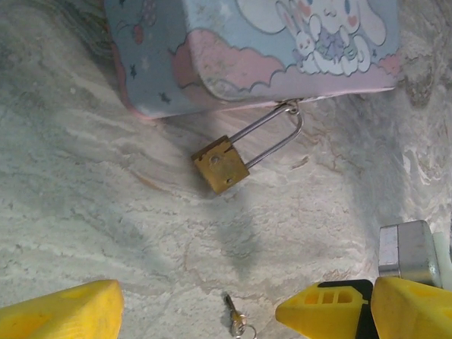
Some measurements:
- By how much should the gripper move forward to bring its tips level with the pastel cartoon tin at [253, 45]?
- Roughly 59 millimeters ahead of the tips.
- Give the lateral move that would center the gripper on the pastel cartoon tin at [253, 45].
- 3 millimeters to the right or so.
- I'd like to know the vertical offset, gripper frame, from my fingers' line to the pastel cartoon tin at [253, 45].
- Shift 70 millimeters up to line up.
